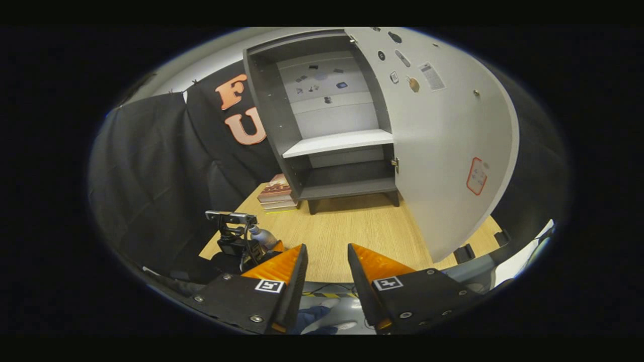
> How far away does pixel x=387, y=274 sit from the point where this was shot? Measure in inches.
3.3 inches.
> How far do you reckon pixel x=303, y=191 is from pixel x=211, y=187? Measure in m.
0.918 meters.
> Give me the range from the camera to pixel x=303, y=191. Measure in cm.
71.8 centimeters.
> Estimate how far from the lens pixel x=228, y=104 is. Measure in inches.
34.6 inches.
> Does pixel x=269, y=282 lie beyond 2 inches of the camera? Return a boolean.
True
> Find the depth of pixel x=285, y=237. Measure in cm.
59.5 centimeters.
